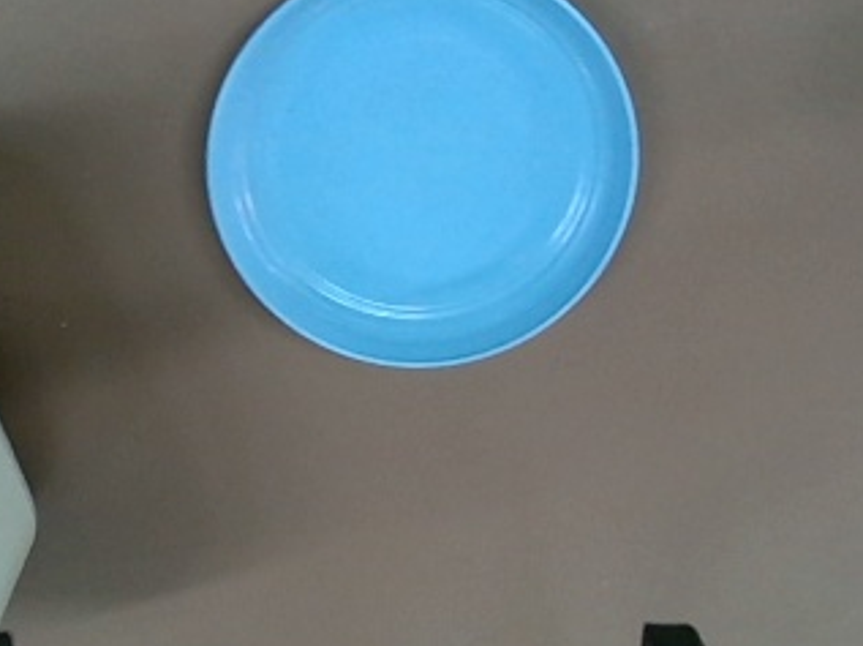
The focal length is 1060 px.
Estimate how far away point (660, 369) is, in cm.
55.9
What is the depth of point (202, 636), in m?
0.597
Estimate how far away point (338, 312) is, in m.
0.518
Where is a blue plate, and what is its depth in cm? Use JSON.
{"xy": [423, 143], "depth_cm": 49.6}
